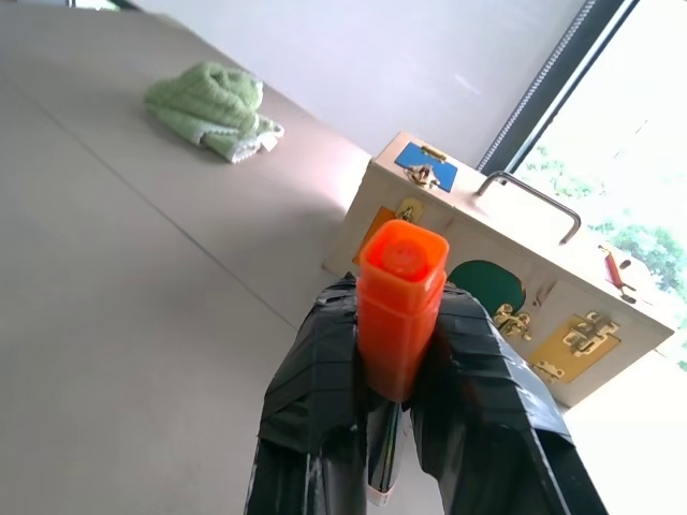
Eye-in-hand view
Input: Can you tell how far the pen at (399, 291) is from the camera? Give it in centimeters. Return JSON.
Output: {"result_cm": 6.1}
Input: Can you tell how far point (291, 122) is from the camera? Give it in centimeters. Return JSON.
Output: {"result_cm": 63.3}
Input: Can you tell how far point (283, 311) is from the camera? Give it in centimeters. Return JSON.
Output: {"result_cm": 35.6}
